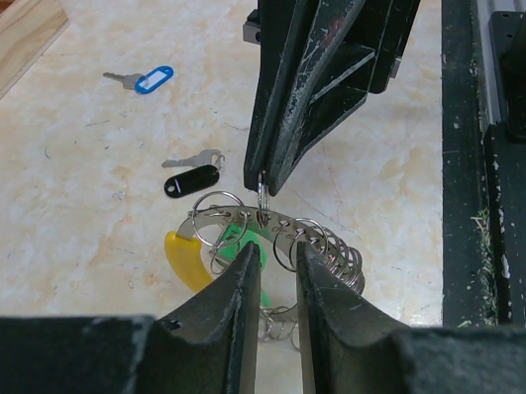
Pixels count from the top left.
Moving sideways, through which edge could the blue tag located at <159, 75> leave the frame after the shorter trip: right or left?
left
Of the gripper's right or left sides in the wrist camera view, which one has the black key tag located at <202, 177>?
left
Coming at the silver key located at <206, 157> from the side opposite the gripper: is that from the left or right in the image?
left
